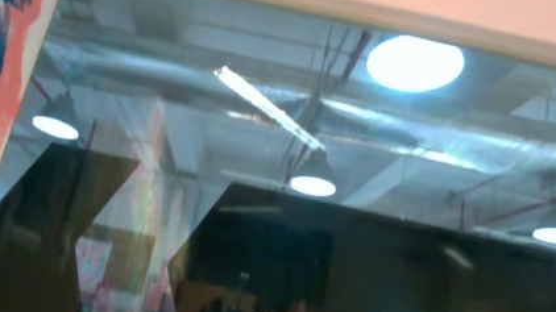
Query: What is the real-world size of the ceiling light at (x=417, y=65) at its longest?
A: 14 cm B: 22 cm
Result: B
Query: Find the distance between the ceiling light at (x=417, y=65) and the camera.
A: 187 cm B: 101 cm
Result: B
